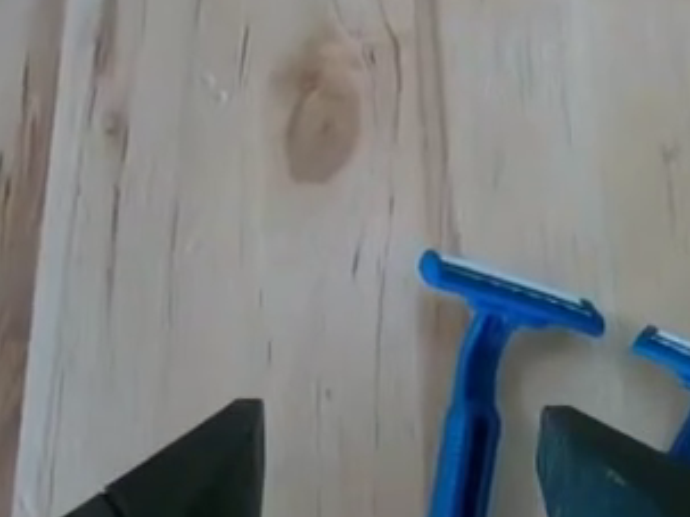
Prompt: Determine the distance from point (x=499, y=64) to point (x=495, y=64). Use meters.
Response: 0.001 m.

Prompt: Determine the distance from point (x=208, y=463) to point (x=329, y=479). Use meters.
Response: 0.078 m.

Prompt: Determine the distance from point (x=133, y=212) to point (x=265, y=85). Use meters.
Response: 0.045 m.

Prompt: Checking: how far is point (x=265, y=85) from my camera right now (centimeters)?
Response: 18.5 cm.

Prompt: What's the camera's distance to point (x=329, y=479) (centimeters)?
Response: 15.4 cm.

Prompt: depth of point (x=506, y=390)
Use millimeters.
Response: 161 mm.

